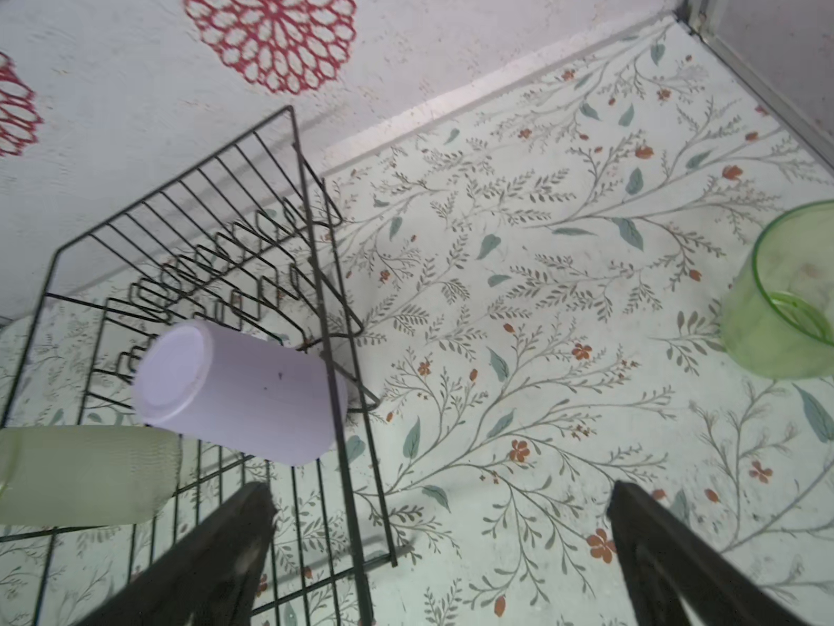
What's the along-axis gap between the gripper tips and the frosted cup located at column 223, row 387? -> 10.6 cm
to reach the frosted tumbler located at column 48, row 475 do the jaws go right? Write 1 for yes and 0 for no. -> 0
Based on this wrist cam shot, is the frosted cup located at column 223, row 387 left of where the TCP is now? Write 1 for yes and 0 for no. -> 1
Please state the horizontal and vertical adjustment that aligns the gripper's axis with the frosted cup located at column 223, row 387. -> 12.9 cm left, 5.0 cm down
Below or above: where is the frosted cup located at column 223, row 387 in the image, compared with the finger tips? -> above
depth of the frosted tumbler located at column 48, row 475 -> 26.7 cm
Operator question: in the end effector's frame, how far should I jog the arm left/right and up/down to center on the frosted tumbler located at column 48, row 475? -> 29.7 cm left, 14.3 cm down
